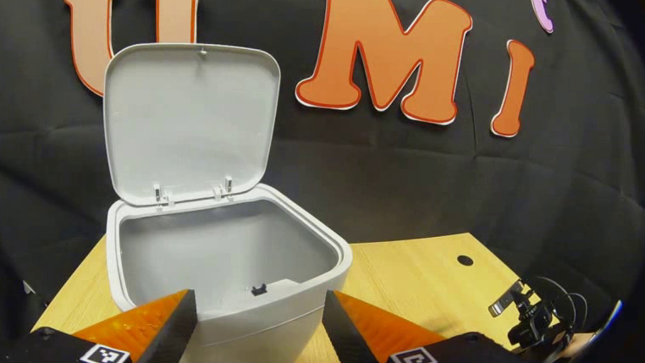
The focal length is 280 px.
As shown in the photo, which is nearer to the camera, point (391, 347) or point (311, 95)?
point (391, 347)

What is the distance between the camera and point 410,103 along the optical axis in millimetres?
526

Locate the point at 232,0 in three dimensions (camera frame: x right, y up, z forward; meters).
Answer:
(-0.128, 0.346, 0.341)

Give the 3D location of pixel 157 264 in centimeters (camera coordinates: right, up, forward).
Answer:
(-23.8, -14.6, 33.4)

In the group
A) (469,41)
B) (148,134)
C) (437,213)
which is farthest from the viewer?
(437,213)

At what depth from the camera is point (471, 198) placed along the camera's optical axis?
0.782 m

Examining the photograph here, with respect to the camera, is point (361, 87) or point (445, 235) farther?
point (445, 235)

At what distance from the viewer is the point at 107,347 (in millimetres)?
54

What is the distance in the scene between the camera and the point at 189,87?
256 mm

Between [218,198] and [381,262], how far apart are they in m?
0.535

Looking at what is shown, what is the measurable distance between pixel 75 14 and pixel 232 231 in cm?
57.1

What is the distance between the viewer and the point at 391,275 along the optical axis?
26.26 inches

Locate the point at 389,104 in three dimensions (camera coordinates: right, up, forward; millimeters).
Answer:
(141, 171, 518)

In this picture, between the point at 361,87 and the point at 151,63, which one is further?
the point at 361,87

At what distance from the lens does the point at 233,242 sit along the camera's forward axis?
16.34 inches

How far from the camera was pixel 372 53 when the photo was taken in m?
0.449

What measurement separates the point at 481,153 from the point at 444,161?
14.3 cm

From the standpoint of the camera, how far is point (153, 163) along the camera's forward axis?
27.1 centimetres

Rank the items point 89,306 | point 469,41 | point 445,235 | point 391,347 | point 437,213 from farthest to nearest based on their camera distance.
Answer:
point 445,235, point 437,213, point 469,41, point 89,306, point 391,347

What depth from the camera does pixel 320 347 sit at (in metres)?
0.430

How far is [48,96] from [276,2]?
1.654ft

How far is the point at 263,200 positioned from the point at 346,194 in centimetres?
30.3

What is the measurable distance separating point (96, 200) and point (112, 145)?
430mm
